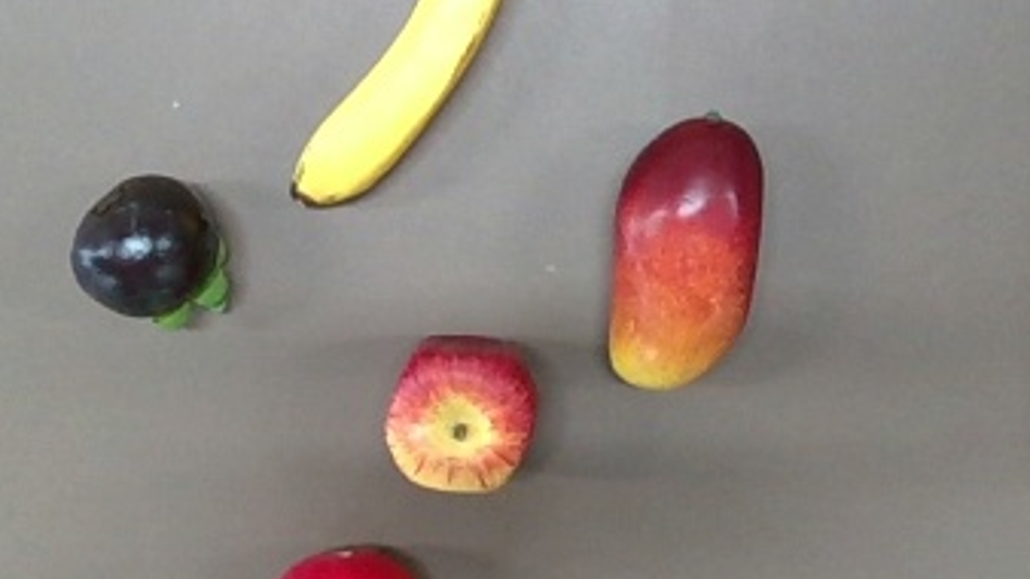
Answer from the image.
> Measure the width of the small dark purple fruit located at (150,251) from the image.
2.6 inches
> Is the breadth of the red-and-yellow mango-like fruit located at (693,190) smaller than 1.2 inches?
no
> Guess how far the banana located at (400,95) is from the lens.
20.0 inches
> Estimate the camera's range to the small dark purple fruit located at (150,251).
19.6 inches
